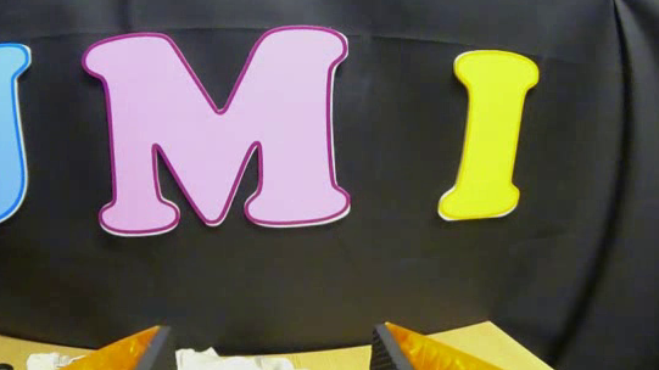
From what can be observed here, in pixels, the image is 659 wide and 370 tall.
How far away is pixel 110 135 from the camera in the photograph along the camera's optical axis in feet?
1.39

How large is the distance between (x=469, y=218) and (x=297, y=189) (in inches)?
11.05

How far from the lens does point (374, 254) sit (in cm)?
57.5

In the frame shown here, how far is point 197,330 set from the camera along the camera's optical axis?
1.919 feet

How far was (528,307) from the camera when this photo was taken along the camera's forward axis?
2.314 ft

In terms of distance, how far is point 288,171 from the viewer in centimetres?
49.4

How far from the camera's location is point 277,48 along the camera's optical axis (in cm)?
44.0

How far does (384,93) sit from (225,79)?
202 mm

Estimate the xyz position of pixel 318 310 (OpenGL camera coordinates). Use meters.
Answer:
(-0.012, -0.231, -0.603)

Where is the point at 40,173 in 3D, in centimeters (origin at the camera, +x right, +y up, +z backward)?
(-38.5, 1.2, -42.2)

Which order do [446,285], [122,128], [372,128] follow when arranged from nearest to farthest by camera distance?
[122,128], [372,128], [446,285]

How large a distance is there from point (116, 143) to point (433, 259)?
50.3cm

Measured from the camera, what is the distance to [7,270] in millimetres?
469

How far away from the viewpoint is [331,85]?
47.1 cm

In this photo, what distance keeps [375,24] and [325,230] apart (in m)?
0.32

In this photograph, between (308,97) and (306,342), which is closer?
(308,97)

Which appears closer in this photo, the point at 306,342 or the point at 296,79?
the point at 296,79

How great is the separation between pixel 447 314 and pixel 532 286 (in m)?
0.19

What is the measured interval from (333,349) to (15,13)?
2.625 feet

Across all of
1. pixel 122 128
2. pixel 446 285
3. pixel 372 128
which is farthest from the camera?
pixel 446 285

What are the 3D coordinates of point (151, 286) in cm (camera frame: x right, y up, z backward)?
(-26.0, -17.8, -52.5)

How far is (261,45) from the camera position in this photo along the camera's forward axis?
0.43 m

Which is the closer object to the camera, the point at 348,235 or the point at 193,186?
the point at 193,186
